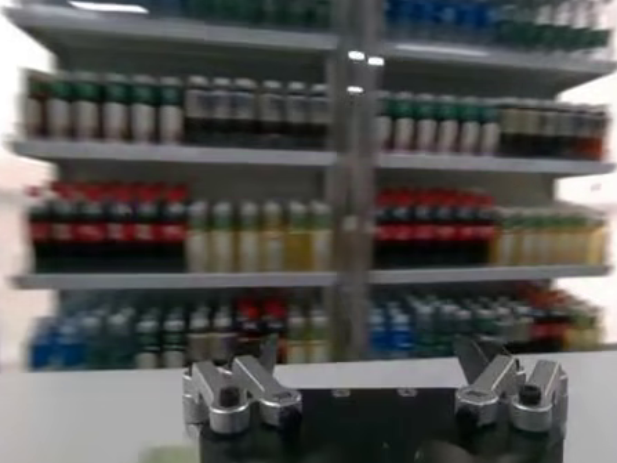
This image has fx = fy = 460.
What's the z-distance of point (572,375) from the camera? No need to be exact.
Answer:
Maybe 21 in.
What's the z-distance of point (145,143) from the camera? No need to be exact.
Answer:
Maybe 53 in.
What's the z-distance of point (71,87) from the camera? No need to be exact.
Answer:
Maybe 51 in.
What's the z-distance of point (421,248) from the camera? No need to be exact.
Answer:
Maybe 58 in.
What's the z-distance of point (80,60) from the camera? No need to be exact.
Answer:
Maybe 62 in.
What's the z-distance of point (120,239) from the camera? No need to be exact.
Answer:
Maybe 52 in.
